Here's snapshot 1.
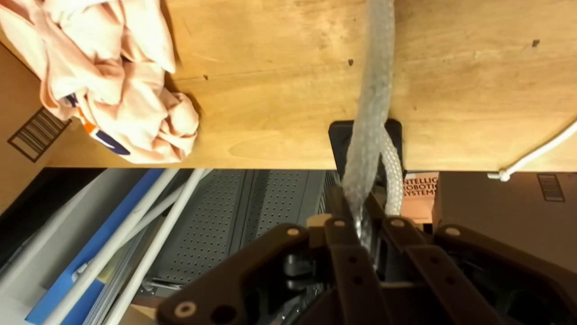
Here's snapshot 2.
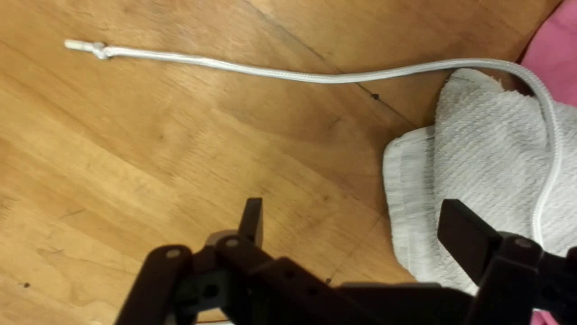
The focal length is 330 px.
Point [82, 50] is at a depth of 241 mm.
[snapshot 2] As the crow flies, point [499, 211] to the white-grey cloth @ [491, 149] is 53 mm.
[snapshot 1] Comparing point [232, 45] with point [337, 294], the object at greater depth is point [232, 45].
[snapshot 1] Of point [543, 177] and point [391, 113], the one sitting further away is point [543, 177].
